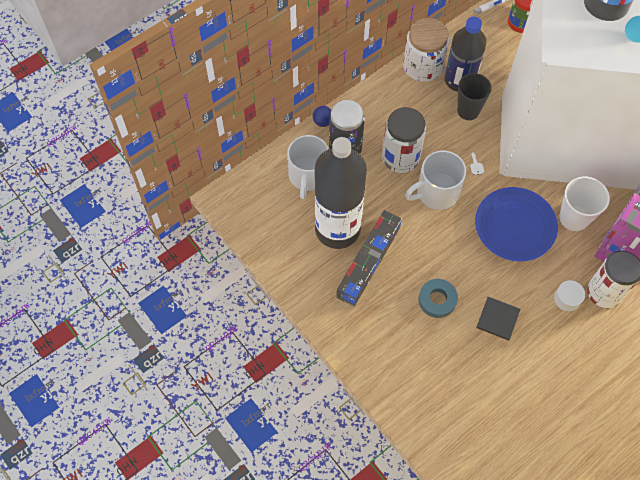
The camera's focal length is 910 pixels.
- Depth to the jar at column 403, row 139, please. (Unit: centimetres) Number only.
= 168
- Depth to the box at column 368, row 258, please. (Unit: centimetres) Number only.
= 167
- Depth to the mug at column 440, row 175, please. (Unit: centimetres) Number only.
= 179
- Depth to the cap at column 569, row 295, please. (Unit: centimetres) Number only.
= 165
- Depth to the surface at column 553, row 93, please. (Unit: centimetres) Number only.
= 152
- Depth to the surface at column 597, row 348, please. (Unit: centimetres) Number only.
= 164
